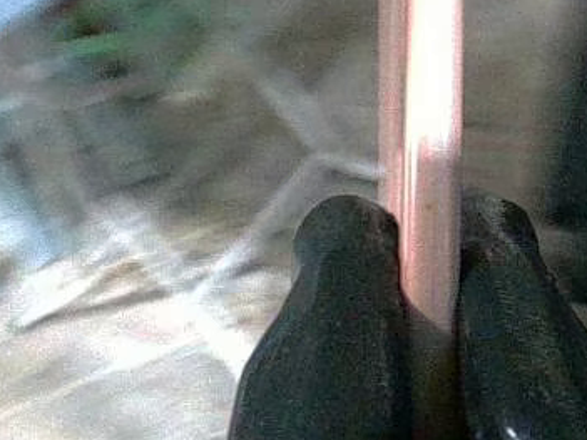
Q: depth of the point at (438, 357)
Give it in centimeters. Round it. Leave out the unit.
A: 7
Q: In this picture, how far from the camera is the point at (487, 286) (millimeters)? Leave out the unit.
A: 68
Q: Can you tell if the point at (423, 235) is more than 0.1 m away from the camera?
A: no
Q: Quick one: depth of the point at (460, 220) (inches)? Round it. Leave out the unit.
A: 3
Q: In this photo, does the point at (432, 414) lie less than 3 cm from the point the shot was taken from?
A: no
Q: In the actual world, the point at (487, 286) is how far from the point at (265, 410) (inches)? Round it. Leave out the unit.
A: 1
